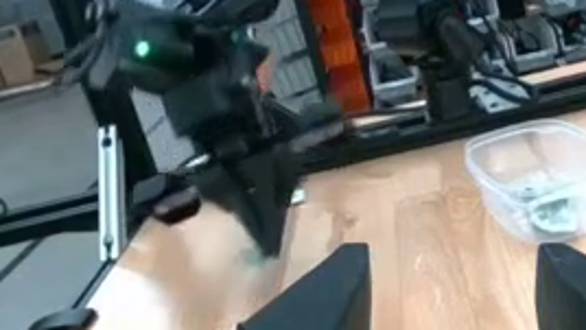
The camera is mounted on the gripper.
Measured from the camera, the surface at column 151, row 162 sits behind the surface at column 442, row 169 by 126 millimeters.
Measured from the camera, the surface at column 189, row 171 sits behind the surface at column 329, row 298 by 494 millimeters.
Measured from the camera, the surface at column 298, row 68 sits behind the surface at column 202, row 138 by 2234 millimeters.
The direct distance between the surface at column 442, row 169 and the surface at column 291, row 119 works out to 195 millimeters.
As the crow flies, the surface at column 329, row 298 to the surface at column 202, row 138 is 477 millimeters.
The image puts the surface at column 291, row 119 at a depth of 557 millimeters.
